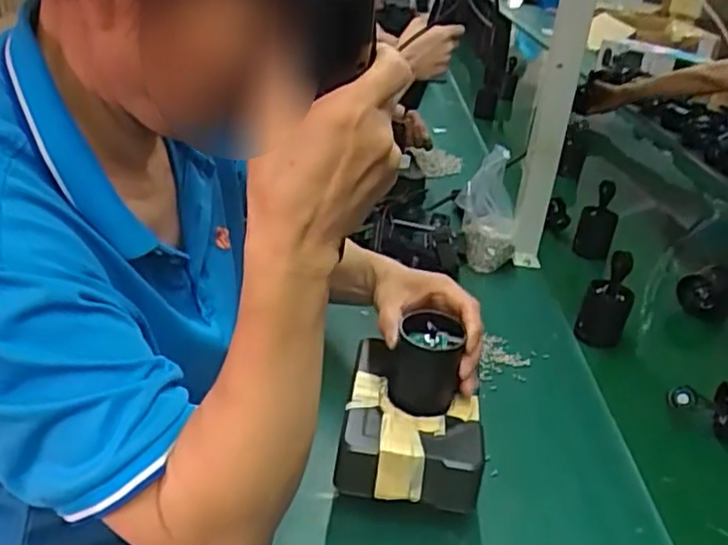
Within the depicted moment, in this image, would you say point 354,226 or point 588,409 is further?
point 588,409

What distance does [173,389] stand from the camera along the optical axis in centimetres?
45.5

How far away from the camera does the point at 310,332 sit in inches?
15.06

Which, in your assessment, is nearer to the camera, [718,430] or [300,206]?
[300,206]

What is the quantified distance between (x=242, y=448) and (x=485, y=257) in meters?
0.669

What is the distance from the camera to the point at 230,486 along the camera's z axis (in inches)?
16.20

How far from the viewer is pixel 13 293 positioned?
15.35 inches

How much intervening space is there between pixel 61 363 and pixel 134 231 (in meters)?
0.118

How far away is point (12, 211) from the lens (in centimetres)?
41.2

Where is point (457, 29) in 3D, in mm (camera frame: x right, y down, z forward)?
(166, -430, 1232)

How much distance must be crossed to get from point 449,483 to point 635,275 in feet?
5.953

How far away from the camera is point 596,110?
2096 mm

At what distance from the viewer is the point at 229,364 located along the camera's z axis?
402 mm

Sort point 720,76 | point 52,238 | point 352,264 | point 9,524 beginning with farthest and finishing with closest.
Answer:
1. point 720,76
2. point 352,264
3. point 9,524
4. point 52,238

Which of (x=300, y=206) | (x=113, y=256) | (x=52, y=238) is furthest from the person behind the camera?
(x=113, y=256)

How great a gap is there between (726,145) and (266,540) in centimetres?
162.5

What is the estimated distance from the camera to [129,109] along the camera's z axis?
484 mm

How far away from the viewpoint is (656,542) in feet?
1.886

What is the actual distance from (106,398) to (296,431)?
0.368ft

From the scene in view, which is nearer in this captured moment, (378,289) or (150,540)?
(150,540)

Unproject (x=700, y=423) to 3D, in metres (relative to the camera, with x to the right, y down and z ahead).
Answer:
(0.352, 0.158, 0.726)

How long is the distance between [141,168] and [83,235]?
0.315 ft

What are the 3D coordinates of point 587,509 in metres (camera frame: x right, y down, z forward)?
(0.197, 0.210, 0.614)
